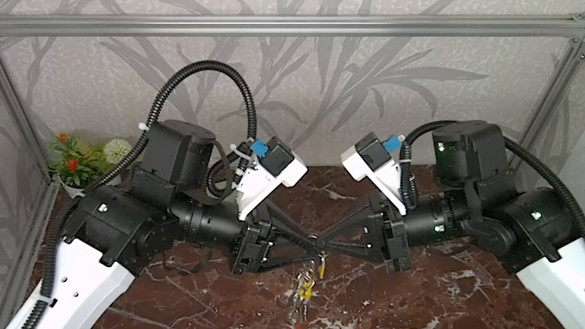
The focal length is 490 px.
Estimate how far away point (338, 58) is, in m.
1.04
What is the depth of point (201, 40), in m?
1.01
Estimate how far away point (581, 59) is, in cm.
99.4
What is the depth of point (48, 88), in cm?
108.9
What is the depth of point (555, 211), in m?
0.47
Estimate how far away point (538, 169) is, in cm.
50.5
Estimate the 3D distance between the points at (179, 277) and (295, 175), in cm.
57.5
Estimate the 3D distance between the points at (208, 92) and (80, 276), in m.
0.74
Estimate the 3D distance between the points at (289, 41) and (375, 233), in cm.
59.1
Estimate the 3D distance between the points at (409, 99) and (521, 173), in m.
0.38
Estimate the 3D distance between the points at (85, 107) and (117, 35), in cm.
20.4
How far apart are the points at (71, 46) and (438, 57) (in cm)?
76.8
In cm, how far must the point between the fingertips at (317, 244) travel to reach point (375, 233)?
7.0
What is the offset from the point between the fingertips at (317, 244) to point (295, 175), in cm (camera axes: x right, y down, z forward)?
-3.1, -7.8, -6.1
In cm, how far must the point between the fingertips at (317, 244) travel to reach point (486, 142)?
21.5
